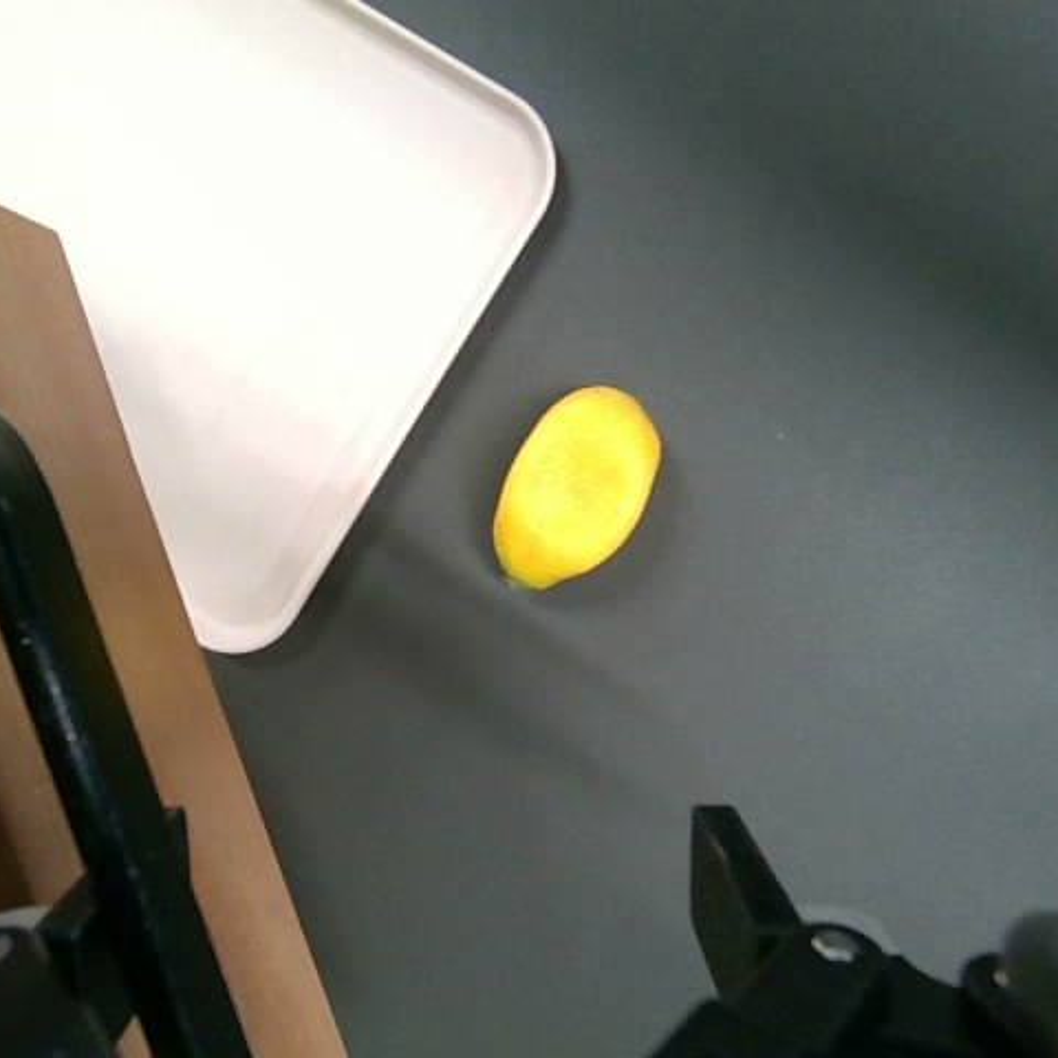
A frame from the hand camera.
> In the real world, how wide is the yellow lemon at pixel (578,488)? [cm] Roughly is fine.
5
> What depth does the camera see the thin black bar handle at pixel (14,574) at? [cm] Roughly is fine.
11
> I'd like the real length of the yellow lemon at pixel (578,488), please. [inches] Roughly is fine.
3
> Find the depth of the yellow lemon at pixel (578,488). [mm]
324
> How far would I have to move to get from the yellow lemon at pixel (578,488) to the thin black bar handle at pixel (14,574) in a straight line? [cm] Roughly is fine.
24
